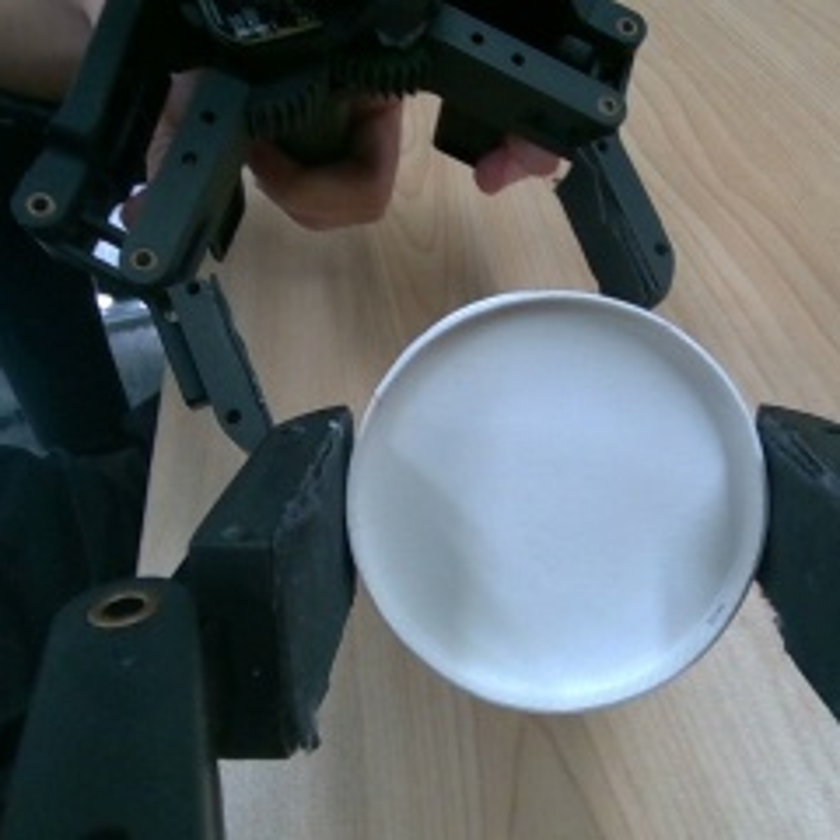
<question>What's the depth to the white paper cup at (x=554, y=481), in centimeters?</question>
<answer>9.3 centimeters</answer>
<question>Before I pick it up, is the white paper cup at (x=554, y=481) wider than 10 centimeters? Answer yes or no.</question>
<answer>no</answer>
